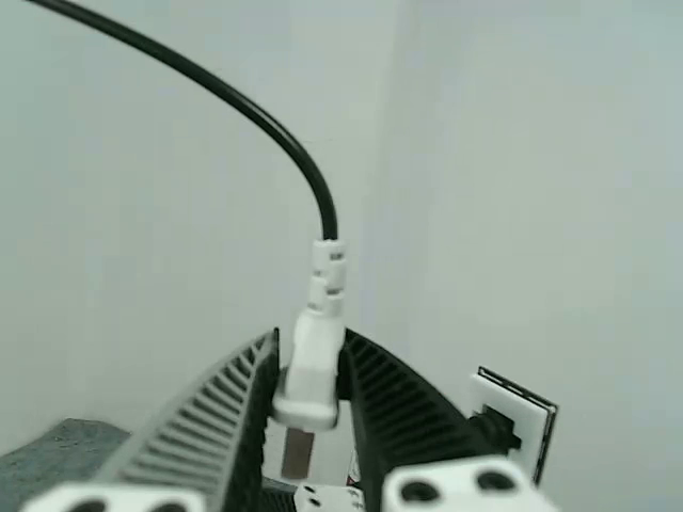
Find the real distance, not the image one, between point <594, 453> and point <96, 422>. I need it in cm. ~77.0 centimeters.
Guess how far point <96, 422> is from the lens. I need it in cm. ~80.9 centimeters.
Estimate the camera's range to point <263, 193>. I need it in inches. ~27.9 inches.
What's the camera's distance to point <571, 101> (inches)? ~24.0 inches.
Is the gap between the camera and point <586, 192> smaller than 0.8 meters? Yes.
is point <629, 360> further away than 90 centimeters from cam No.
